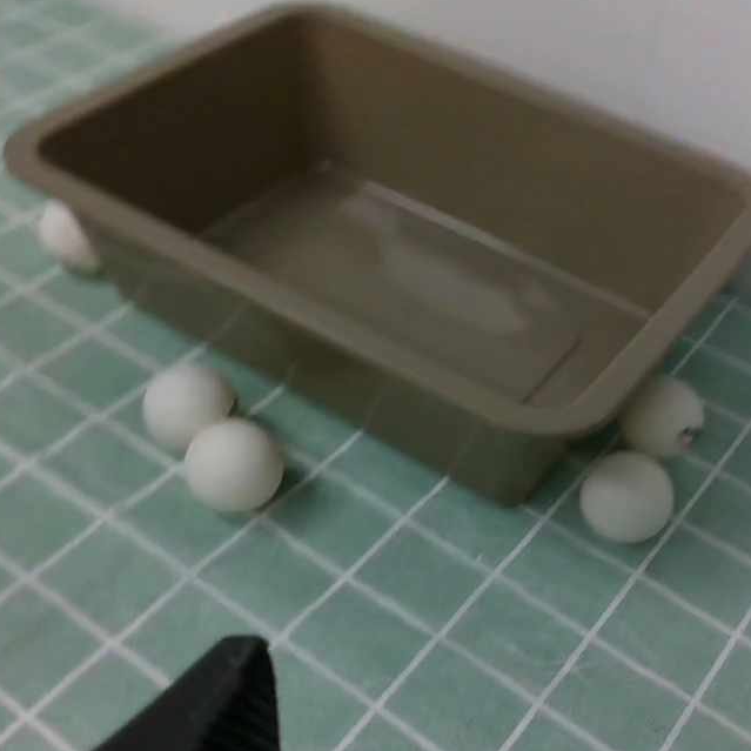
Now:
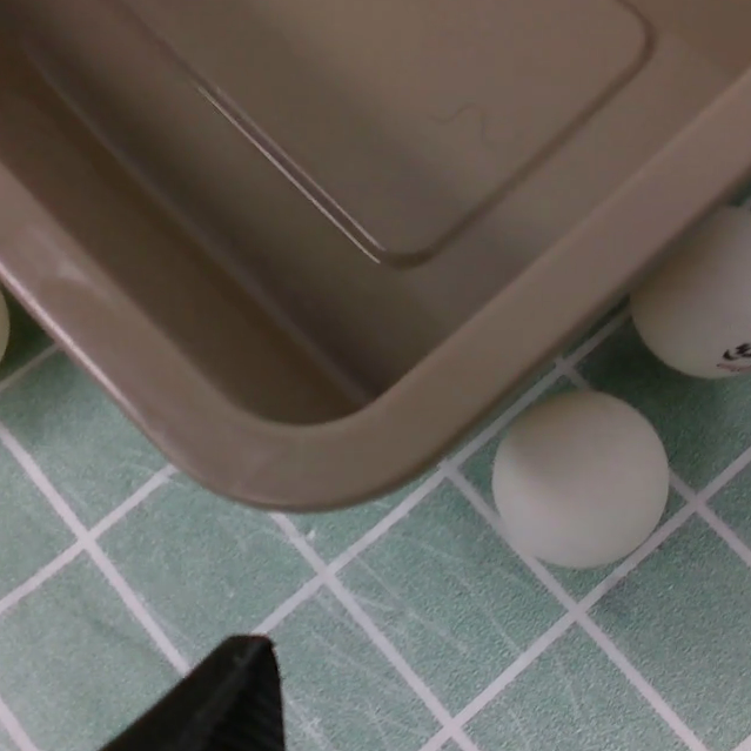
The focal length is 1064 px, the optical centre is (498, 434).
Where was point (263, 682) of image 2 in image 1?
on the gripper
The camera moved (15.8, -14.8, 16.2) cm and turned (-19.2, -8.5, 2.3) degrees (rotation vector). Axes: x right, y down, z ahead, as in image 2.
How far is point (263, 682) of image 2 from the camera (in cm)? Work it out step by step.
In image 1: it moves with the camera, so can't triangulate
Depth ~ 11.1 cm
